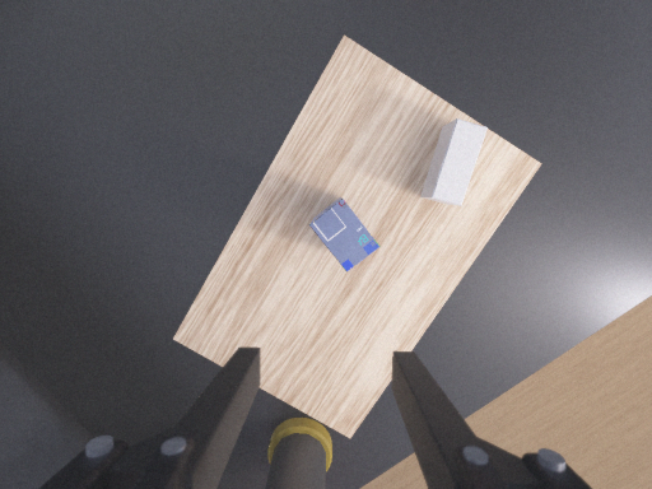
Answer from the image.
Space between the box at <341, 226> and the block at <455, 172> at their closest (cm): 7.9 centimeters
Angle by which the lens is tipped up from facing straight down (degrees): 9°
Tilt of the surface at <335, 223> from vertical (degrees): 90°
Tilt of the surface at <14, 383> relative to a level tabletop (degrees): 90°
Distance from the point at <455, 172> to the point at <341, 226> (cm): 14.5 centimeters
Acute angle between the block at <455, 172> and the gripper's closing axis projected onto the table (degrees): 76°
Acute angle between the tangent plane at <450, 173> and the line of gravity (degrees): 90°
